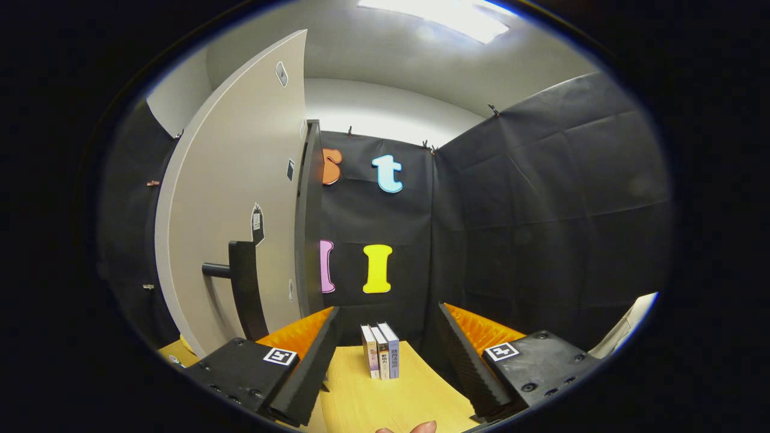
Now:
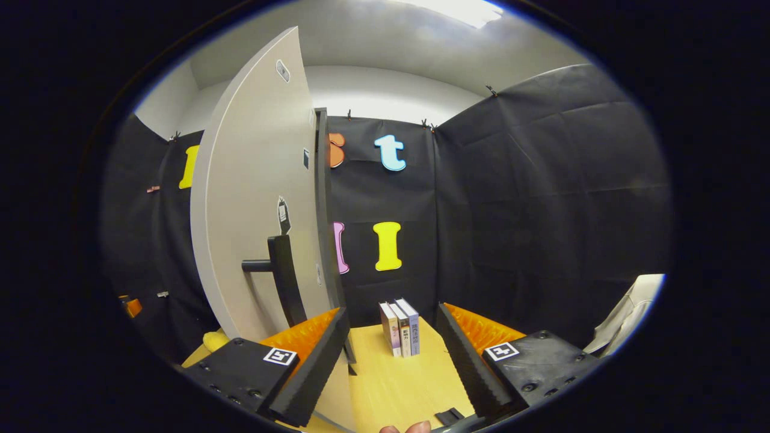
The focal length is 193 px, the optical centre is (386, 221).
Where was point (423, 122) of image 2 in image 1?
[424, 144]
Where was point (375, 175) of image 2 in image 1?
[371, 196]
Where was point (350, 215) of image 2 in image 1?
[341, 235]
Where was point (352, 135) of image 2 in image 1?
[350, 153]
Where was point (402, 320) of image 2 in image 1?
[381, 345]
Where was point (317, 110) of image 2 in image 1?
[310, 122]
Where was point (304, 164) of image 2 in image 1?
[287, 175]
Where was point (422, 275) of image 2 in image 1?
[411, 300]
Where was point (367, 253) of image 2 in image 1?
[355, 274]
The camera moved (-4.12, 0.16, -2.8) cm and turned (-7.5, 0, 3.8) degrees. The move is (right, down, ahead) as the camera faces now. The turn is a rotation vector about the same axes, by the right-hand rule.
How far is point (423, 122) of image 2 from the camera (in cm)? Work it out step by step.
In image 1: (424, 144)
Lens distortion: too large to triangulate
Estimated depth ≈ 124.2 cm
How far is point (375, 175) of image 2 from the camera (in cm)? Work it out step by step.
In image 1: (371, 196)
Lens distortion: small
Corrected for the turn = (371, 196) rotated by (7.5, 0, -3.8) degrees = (368, 171)
Shift in x = 368 - 375 = -7 px, too small to triangulate
Estimated depth ≈ 108.0 cm
